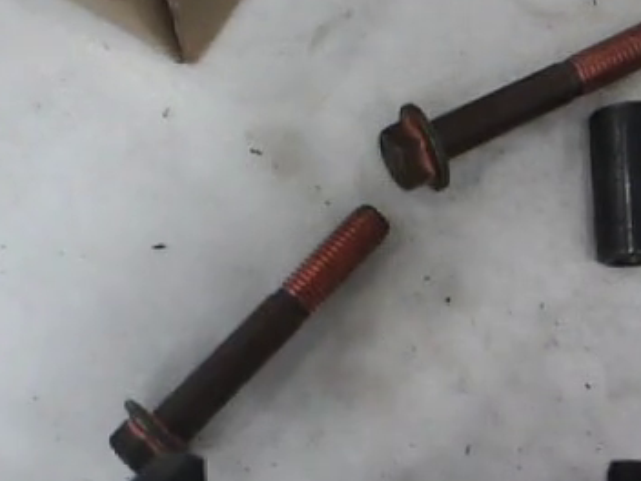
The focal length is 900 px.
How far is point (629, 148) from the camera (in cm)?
19.4
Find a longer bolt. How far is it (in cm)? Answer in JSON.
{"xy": [166, 430], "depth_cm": 18.1}
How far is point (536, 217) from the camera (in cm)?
20.5
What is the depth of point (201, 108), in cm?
20.6
